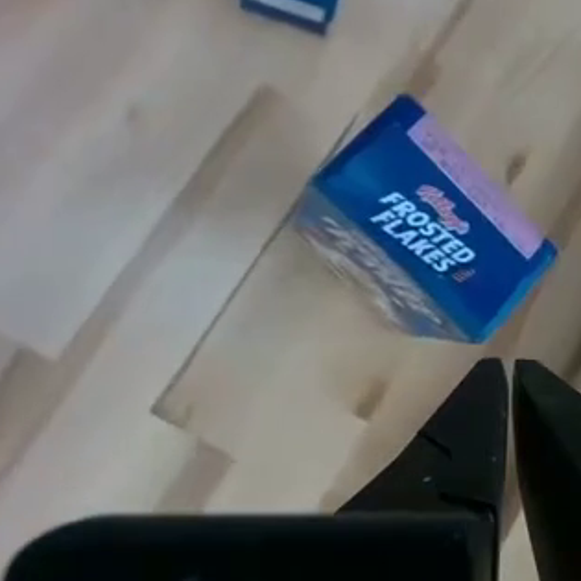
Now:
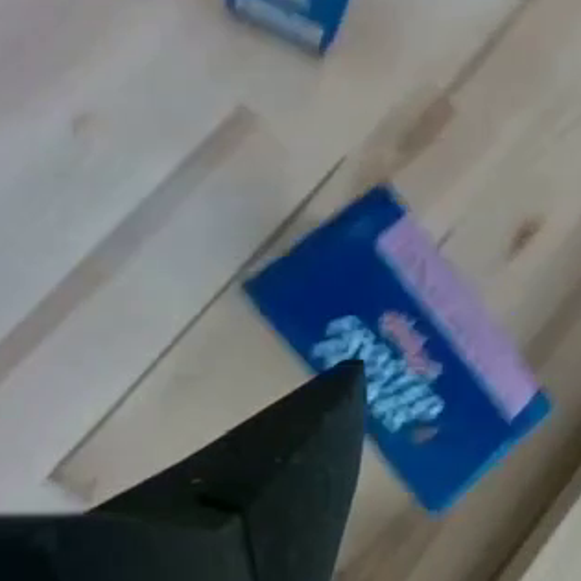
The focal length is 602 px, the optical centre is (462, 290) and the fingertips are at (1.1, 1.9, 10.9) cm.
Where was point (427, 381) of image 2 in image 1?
[459, 237]
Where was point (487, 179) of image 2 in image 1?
[477, 121]
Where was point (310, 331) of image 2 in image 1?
[366, 208]
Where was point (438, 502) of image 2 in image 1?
[480, 332]
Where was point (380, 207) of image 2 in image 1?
[405, 109]
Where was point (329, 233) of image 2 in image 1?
[365, 137]
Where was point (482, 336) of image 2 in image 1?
[496, 201]
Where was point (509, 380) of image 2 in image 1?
[522, 231]
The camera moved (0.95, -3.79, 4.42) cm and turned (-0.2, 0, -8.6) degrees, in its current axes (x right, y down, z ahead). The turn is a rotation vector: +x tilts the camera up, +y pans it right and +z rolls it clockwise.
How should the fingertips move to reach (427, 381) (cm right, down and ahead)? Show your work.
Match in image 1: (459, 237)
Lens distortion: small
With the camera's turn undone = (459, 237) rotated by (0.2, 0, 8.6) degrees = (467, 235)
Shift in y = 235 - 381 = -146 px
Pixels from centre = 235 - 290 = -55 px
Depth = (focal length * move down - pixels from centre * move ahead) / shift = (602 * (-3.79) - (-55) * 4.42) / (-146) = (-2281.58 - (-243.1)) / (-146) = -2038.48 / (-146) = 14.0 cm
Right of the camera = (x - centre x) * depth / focal length = (427 - 462) * 14.0 / 602 = -0.8 cm
Down from the camera = (y - centre y) * depth / focal length = (381 - 290) * 14.0 / 602 = 2.1 cm
From the fingertips = (right, down, depth) - fingertips = (-0.8, 2.1, 14.0) - (1.1, 1.9, 10.9) = (-1.9, 0.2, 3.1) cm
Would the fingertips close on that exact spot? no
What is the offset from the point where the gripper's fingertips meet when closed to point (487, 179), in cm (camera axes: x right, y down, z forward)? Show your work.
Match in image 1: (477, 121)
Lens distortion: small
With the camera's turn undone = (477, 121) rotated by (0.2, 0, 8.6) degrees = (502, 123)
Shift in y = 123 - 179 = -56 px
Pixels from centre = 123 - 290 = -167 px
Depth = (focal length * move down - pixels from centre * move ahead) / shift = (602 * (-3.79) - (-167) * 4.42) / (-56) = (-2281.58 - (-738.14)) / (-56) = -1543.44 / (-56) = 27.6 cm
Right of the camera = (x - centre x) * depth / focal length = (487 - 462) * 27.6 / 602 = 1.1 cm
Down from the camera = (y - centre y) * depth / focal length = (179 - 290) * 27.6 / 602 = -5.1 cm
From the fingertips = (right, down, depth) - fingertips = (1.1, -5.1, 27.6) - (1.1, 1.9, 10.9) = (0.0, -7.0, 16.7) cm
Would the fingertips close on that exact spot? no
